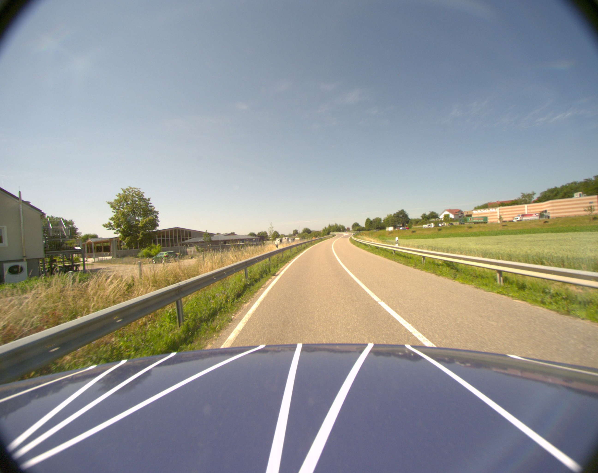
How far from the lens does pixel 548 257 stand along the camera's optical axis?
11750 mm

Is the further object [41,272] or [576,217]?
[576,217]

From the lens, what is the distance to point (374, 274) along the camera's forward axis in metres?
8.86

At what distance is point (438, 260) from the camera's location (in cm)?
847

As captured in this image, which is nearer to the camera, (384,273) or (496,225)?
(384,273)

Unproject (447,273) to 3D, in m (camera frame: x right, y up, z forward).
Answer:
(5.68, -1.33, 8.07)

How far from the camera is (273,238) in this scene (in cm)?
3519

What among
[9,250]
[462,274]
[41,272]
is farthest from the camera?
[41,272]

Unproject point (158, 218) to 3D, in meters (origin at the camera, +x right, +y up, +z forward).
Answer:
(-30.00, 4.32, 44.53)

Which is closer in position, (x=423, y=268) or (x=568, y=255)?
(x=423, y=268)

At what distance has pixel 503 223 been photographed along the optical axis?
3075 inches

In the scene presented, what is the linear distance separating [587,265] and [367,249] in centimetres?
1264

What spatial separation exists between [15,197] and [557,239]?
51.6m

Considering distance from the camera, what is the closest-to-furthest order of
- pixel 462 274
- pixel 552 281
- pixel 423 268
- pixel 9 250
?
pixel 552 281, pixel 462 274, pixel 423 268, pixel 9 250

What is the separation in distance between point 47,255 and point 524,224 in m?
117

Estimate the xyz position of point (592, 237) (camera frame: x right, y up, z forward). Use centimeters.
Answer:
(2968, 15, 2134)

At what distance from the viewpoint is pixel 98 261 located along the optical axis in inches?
1637

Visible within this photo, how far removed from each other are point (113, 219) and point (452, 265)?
54.0 meters

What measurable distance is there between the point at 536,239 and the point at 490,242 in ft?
13.9

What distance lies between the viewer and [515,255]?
1356 centimetres

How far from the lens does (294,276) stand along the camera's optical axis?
890 centimetres

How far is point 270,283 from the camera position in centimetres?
780

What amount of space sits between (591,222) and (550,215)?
1158 cm
